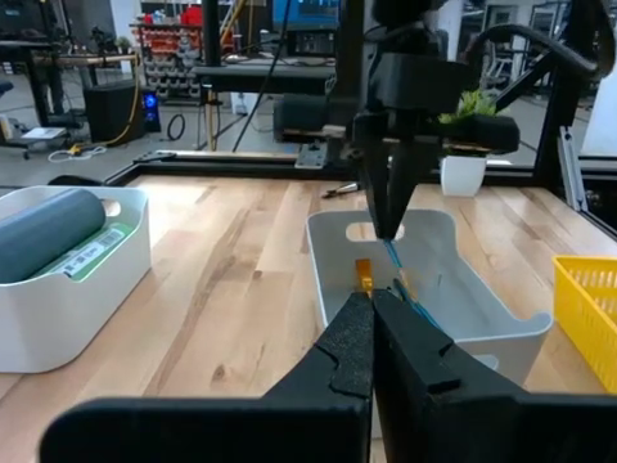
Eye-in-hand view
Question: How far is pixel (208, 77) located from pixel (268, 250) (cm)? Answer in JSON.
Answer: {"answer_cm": 88.7}

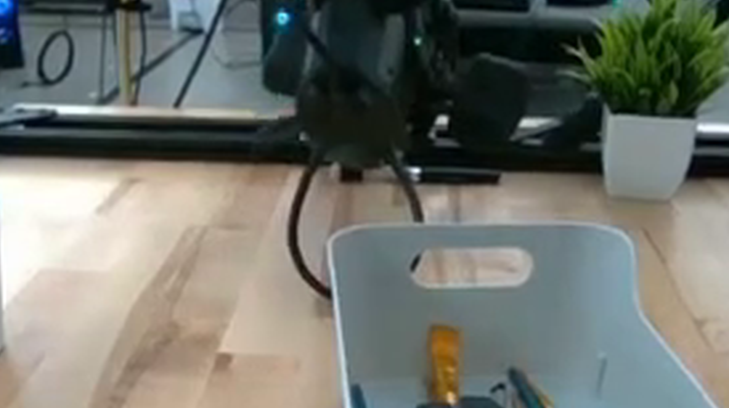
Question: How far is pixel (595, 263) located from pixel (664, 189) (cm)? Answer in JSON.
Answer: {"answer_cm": 32.6}

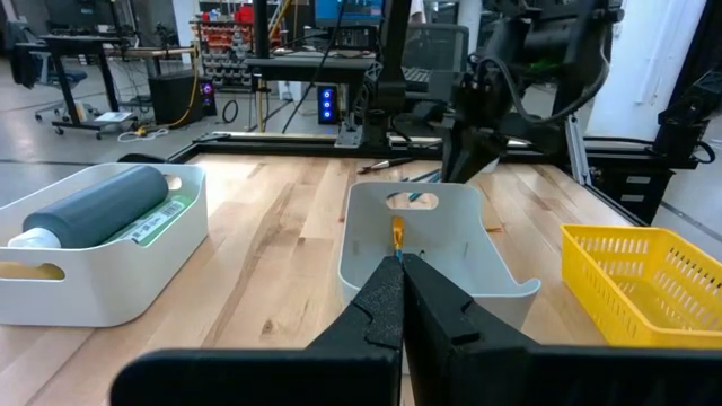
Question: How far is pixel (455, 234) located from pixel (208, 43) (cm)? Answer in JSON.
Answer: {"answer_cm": 394.2}

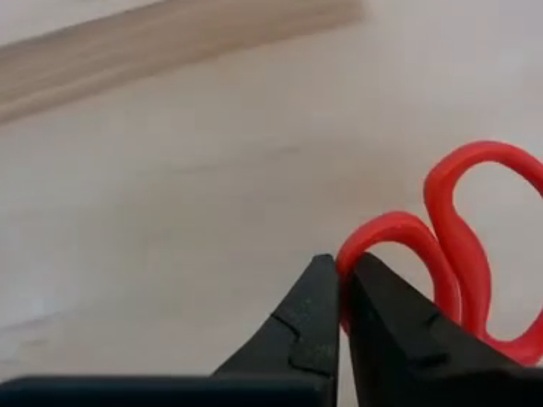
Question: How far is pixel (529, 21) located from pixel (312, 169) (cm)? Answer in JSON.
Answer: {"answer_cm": 8.2}

